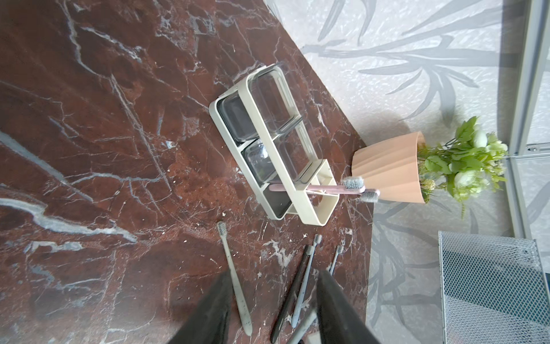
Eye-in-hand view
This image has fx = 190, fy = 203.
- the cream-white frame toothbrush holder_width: 12.4 centimeters.
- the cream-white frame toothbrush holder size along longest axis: 21.9 centimeters.
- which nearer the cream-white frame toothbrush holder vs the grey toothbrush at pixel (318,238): The cream-white frame toothbrush holder.
